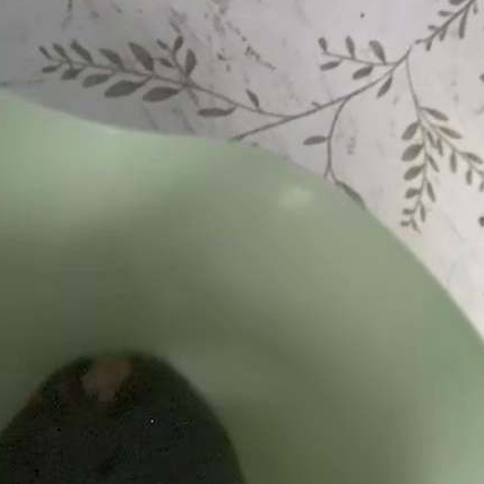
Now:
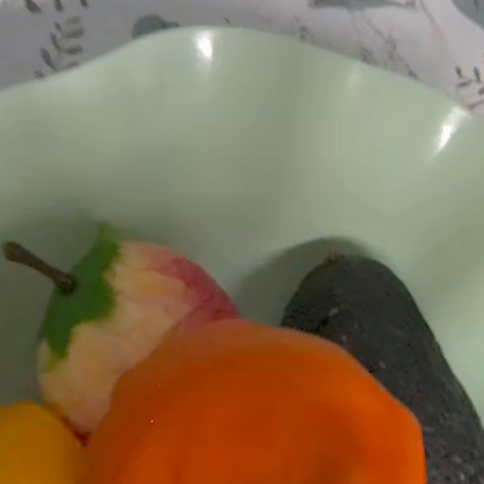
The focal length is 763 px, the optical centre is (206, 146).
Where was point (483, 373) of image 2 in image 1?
out of view
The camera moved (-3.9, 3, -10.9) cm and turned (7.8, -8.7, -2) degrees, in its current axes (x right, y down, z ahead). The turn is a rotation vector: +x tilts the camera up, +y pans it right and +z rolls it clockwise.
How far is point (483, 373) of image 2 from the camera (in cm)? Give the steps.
Same point in image 1: out of view, so can't triangulate
Estimated depth ≈ 21.8 cm
